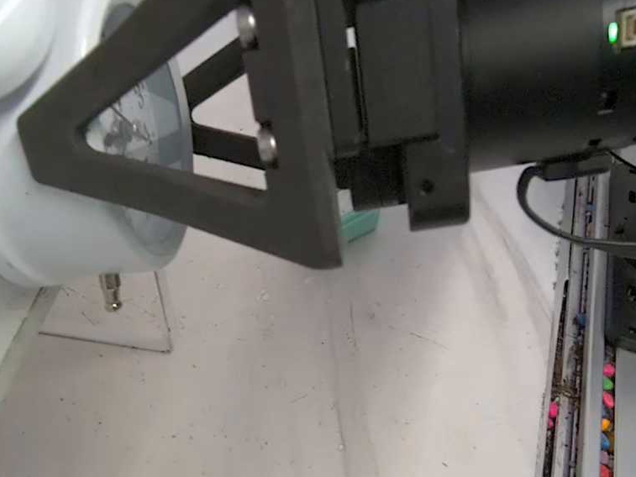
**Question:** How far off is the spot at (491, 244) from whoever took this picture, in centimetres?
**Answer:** 48.4 cm.

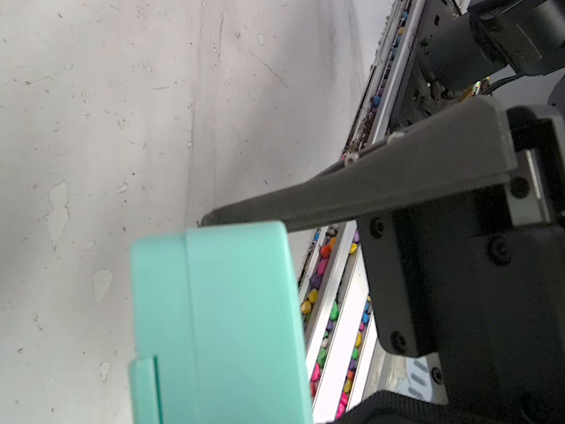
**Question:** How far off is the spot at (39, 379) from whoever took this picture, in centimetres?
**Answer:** 21.7 cm.

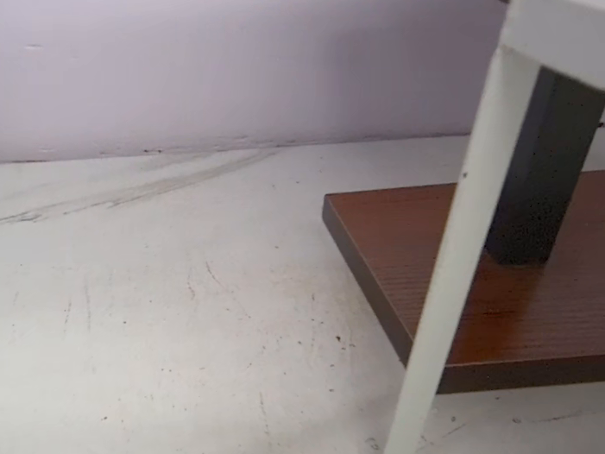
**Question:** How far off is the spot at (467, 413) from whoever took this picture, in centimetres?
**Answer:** 27.0 cm.

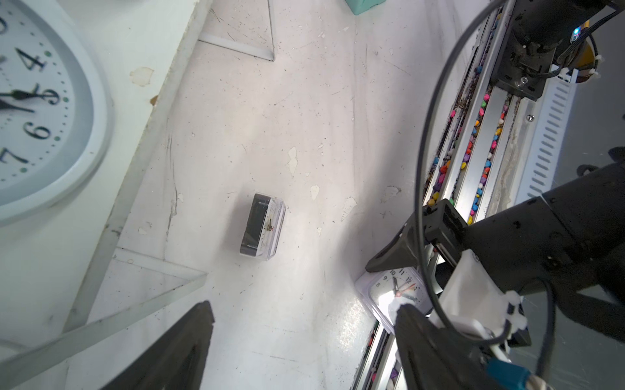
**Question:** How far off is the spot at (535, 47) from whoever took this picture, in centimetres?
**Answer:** 31.4 cm.

